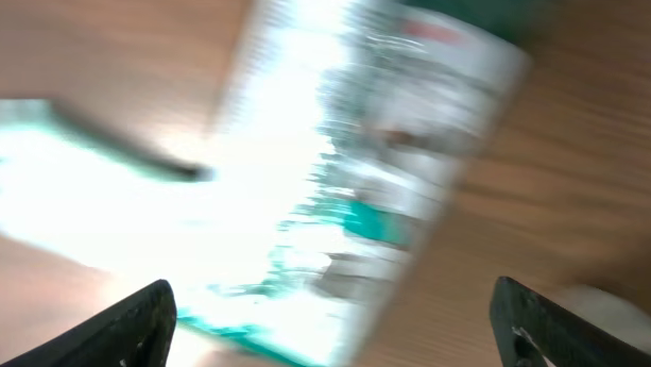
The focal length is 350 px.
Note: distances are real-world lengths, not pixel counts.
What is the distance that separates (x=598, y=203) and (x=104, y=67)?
333 mm

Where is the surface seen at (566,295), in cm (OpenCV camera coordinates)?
(18.2, 8.4, 25.6)

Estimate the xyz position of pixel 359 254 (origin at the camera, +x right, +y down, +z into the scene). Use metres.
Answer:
(0.024, 0.051, 0.246)

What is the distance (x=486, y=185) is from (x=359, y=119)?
0.097 meters

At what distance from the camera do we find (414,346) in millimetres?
271

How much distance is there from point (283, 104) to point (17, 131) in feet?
0.563

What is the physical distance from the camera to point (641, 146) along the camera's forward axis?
0.724ft

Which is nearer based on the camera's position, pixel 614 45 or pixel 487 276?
pixel 614 45

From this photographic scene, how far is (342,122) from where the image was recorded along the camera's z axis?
21.7 centimetres

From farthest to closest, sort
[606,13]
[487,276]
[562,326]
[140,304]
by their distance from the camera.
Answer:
[487,276], [606,13], [140,304], [562,326]

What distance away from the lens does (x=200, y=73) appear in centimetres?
20.8

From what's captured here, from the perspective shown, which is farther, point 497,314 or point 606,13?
point 606,13

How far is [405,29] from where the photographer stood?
0.200 metres

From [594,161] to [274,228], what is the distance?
0.218 m

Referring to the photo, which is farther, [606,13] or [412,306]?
[412,306]

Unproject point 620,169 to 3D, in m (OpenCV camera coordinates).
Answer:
(0.197, -0.009, 0.226)

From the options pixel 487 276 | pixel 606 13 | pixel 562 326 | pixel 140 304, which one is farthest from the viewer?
pixel 487 276

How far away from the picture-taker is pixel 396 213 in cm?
23.6

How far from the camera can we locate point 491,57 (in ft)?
0.671

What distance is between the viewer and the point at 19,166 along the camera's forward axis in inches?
8.96

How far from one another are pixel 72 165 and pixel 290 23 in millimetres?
170

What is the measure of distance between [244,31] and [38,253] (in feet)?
0.713

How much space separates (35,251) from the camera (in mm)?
247
